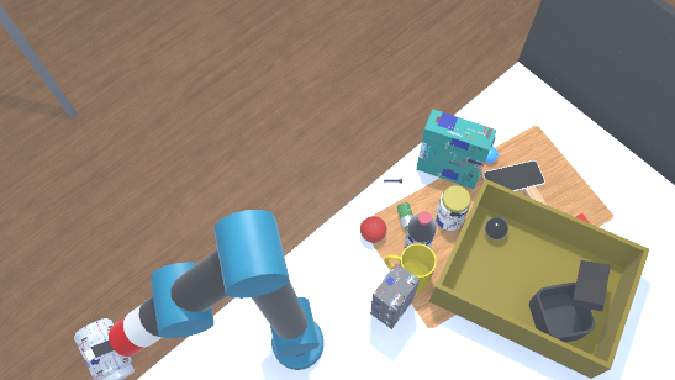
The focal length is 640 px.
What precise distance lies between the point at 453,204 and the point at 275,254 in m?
0.707

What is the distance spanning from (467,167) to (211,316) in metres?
0.785

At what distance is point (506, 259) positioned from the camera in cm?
156.0

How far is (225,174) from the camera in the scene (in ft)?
7.828

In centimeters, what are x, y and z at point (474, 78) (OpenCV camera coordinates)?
(54.7, -44.5, 255.6)

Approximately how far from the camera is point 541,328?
1452 mm

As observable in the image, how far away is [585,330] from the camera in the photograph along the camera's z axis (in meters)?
1.454

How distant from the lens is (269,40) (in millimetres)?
2654

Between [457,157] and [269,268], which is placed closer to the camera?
[269,268]

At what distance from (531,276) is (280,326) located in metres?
0.680

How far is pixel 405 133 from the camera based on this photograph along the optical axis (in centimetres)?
245.0

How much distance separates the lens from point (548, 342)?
53.90 inches

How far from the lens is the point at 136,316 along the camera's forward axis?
42.17 inches

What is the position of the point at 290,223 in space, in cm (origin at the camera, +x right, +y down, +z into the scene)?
(-16.7, 12.2, 229.5)

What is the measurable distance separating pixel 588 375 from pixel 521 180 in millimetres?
501

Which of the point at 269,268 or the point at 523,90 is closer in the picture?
the point at 269,268
